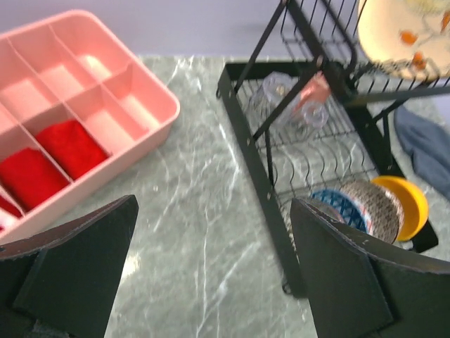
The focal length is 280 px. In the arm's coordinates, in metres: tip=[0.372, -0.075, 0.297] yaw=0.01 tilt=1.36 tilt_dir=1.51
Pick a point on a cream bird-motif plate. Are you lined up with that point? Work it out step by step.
Cream bird-motif plate: pixel (403, 34)
Going straight down, the gripper lands at: (164, 268)
Offset right in the image ≈ 0.279 m
Offset up in the image ≈ 0.295 m
Image right, in the arm's axes = (cos(yaw), sin(yaw)) = (cos(0.01), sin(0.01)) = (1.000, 0.010)
Image up, in the arm's axes = (-sin(yaw), cos(yaw)) = (-0.010, 1.000)
Move = offset right × image right + offset up × image up = 0.279 × (1.000, 0.010) + 0.295 × (-0.010, 1.000) = (0.276, 0.298) m
Goal = tip + move = (0.372, -0.075) + (0.276, 0.298) = (0.648, 0.223) m
Distance to move = √(0.276² + 0.298²) = 0.406 m
Lined up (within 0.02 m)? 0.406 ≥ 0.02, so no
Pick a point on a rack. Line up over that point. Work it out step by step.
Rack: pixel (288, 167)
Going straight down, the gripper lands at: (164, 268)
Offset right in the image ≈ 0.212 m
Offset up in the image ≈ 0.192 m
Image right, in the arm's axes = (cos(yaw), sin(yaw)) = (cos(0.01), sin(0.01)) = (1.000, 0.010)
Image up, in the arm's axes = (-sin(yaw), cos(yaw)) = (-0.010, 1.000)
Move = offset right × image right + offset up × image up = 0.212 × (1.000, 0.010) + 0.192 × (-0.010, 1.000) = (0.210, 0.194) m
Goal = tip + move = (0.372, -0.075) + (0.210, 0.194) = (0.582, 0.119) m
Distance to move = √(0.210² + 0.194²) = 0.286 m
Lined up before the move (within 0.02 m)? 0.286 ≥ 0.02, so no
